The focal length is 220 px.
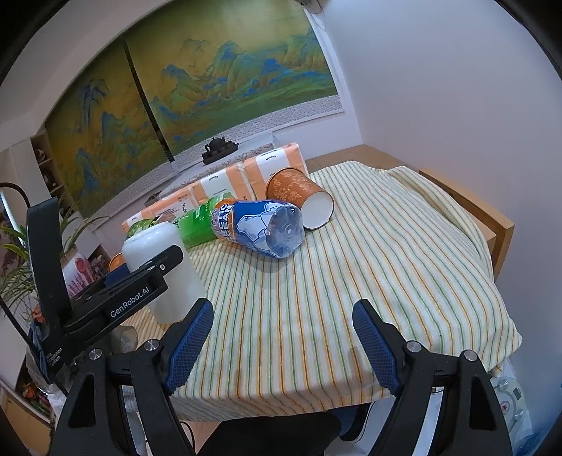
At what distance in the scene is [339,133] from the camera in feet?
5.30

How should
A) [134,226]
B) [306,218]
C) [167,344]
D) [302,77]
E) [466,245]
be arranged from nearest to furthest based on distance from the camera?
[167,344] → [466,245] → [306,218] → [134,226] → [302,77]

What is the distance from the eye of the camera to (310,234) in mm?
284

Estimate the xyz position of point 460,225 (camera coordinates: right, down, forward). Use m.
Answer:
(0.231, -0.023, 0.209)

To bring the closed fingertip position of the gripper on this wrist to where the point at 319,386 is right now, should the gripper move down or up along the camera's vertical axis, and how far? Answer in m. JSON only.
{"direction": "down", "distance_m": 0.067}

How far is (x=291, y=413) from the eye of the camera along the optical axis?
6.18 inches

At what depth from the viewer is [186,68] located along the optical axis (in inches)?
47.07

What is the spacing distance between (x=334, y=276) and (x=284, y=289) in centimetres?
5.3

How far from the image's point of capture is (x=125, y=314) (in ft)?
0.37

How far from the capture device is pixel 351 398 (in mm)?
140

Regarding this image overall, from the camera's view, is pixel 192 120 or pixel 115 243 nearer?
pixel 192 120

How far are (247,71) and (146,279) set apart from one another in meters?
1.80

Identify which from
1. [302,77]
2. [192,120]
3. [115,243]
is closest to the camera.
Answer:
[302,77]

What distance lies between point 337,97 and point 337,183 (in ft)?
5.11

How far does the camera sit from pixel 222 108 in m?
1.45

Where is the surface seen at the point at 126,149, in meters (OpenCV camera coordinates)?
(-1.443, -0.867, 1.489)

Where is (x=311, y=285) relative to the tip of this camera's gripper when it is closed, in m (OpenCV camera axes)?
(0.028, 0.006, 0.084)

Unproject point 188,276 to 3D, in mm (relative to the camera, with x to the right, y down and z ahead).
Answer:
(-101, 36, 219)

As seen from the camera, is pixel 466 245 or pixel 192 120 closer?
pixel 466 245

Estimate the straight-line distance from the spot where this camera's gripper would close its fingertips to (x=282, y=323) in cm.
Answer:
6.9

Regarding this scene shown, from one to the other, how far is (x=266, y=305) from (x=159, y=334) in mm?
145

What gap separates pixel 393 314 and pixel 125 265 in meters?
0.28

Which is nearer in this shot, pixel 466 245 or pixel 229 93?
pixel 466 245

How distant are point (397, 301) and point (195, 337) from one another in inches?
6.02

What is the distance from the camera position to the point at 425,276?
0.530 ft

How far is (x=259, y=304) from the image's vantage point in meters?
0.21

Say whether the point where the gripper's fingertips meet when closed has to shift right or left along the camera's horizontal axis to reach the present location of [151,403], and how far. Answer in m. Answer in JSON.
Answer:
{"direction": "left", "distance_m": 0.040}
